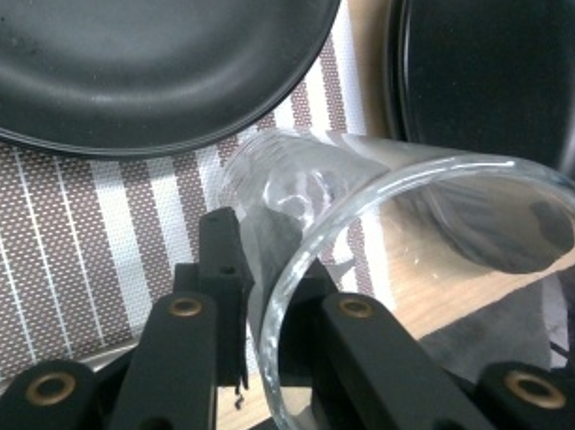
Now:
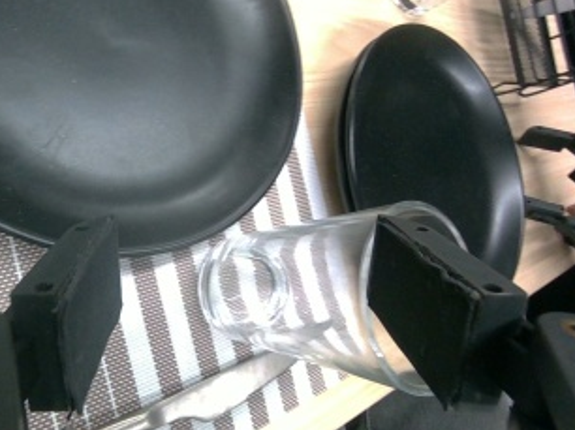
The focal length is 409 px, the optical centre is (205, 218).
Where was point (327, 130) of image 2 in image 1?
[376, 23]
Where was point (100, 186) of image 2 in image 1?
[80, 71]
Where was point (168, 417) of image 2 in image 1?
hidden
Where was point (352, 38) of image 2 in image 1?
out of view
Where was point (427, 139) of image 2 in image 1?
[499, 41]
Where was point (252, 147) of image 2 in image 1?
[278, 32]
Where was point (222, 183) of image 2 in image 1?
[237, 76]
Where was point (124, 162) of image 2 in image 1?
[112, 42]
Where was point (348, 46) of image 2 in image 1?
out of view
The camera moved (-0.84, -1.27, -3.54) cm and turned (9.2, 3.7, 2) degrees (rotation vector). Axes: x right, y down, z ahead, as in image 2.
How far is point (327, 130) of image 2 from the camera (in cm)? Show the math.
In image 1: (376, 23)
Lens distortion: small
Without the rotation = (376, 23) rotated by (-9.2, -3.7, -2) degrees = (331, 97)
Shift in y = 97 - 130 = -33 px
Pixels from centre = 97 - 218 = -121 px
Depth = (focal length * move down - pixels from centre * move ahead) / shift = (409 * (-1.27) - (-121) * (-3.54)) / (-33) = (-519.43 - 428.34) / (-33) = -947.77 / (-33) = 28.7 cm
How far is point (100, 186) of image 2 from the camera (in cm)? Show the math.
In image 1: (80, 71)
Lens distortion: small
Without the rotation = (80, 71) rotated by (-9.2, -3.7, -2) degrees = (53, 144)
Shift in x = 53 - 100 = -47 px
Pixels from centre = 53 - 205 = -152 px
Depth = (focal length * move right - pixels from centre * move ahead) / shift = (409 * (-0.84) - (-152) * (-3.54)) / (-47) = (-343.56 - 538.08) / (-47) = -881.64 / (-47) = 18.8 cm
